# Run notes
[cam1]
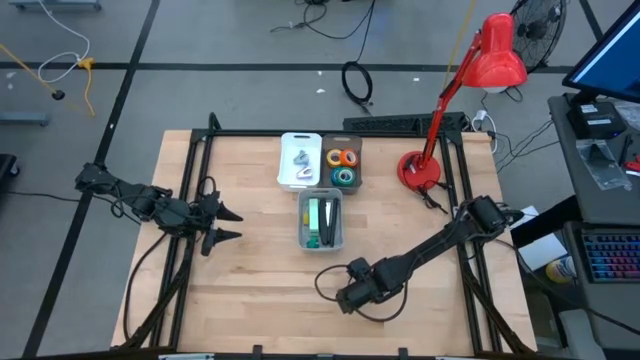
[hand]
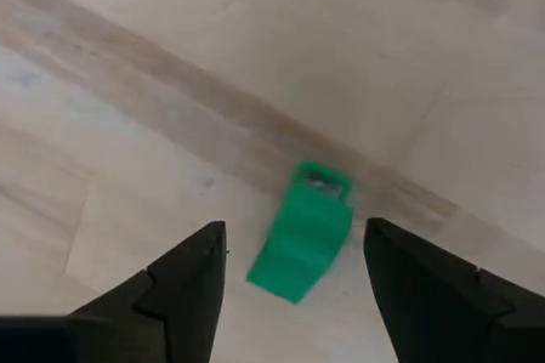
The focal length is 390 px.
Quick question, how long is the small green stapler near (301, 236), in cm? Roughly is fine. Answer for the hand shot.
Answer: 4cm.
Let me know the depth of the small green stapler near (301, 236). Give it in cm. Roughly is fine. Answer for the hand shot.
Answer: 9cm.
